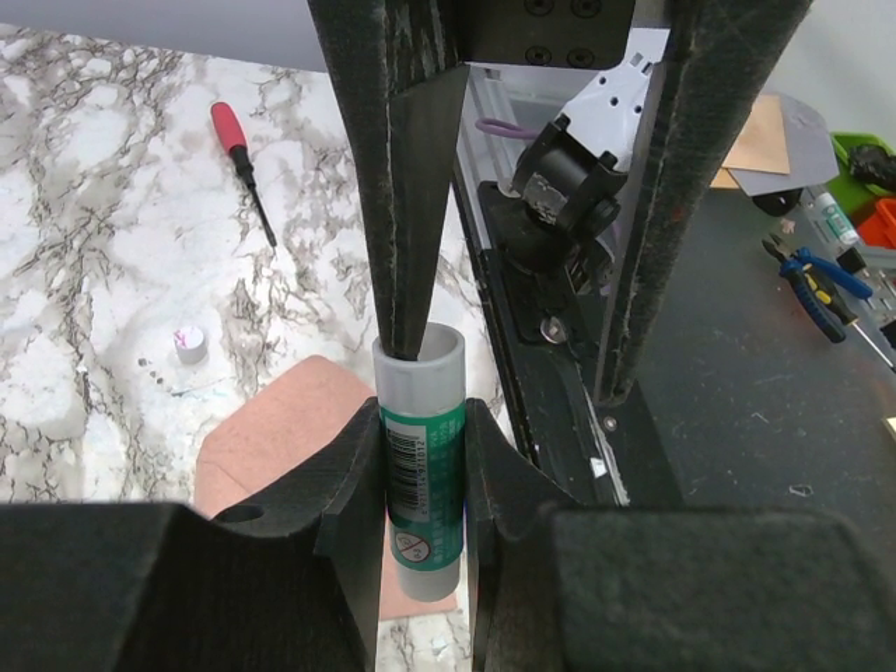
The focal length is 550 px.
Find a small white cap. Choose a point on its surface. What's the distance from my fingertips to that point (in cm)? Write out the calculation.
Where the fingertips would meet: pixel (427, 412), depth: about 14.9 cm
Small white cap: pixel (191, 343), depth: about 38.6 cm
Forward = object depth - fingertip depth = 38.6 - 14.9 = 23.7 cm
Right of the fingertips: about -17.8 cm
Down from the fingertips: about -1.8 cm
Distance = sqrt(forward^2 + right^2 + down^2) = sqrt(23.7^2 + (-17.8)^2 + (-1.8)^2) = 29.7 cm
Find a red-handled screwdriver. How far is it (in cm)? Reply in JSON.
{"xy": [226, 122], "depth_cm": 50.7}
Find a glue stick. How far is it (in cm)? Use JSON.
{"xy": [422, 392], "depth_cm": 11.4}
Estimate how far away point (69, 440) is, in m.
0.348
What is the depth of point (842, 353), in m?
0.624
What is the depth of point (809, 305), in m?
0.638
